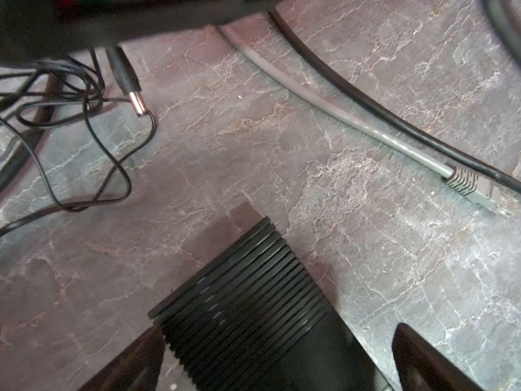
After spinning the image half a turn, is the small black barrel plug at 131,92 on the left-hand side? no
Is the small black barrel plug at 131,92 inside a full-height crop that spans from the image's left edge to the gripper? yes
